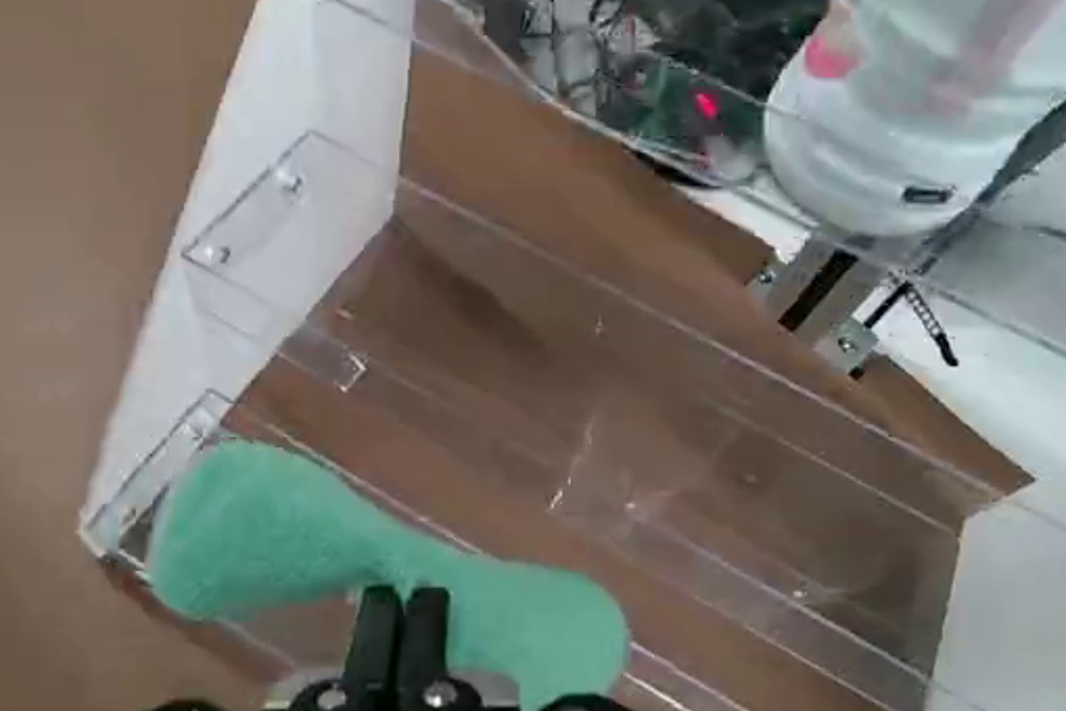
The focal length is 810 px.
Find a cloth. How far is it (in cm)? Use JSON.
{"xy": [335, 553], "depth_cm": 15.7}
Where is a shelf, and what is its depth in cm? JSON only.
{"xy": [621, 433], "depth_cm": 40.9}
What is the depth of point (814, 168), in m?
0.23
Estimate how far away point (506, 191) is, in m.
0.48
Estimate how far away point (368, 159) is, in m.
0.39
